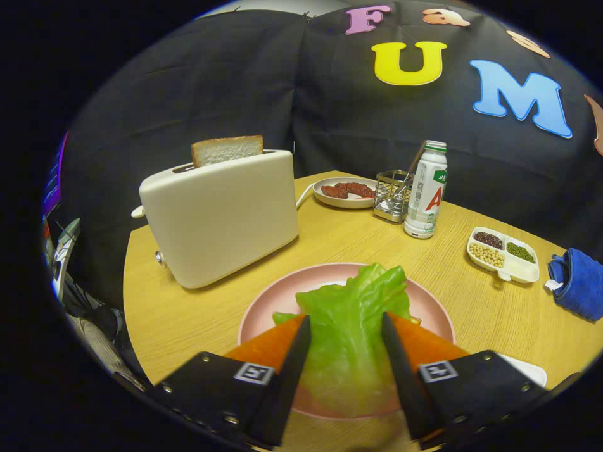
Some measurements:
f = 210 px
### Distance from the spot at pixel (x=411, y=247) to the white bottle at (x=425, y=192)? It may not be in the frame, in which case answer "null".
Approx. 11.7 cm

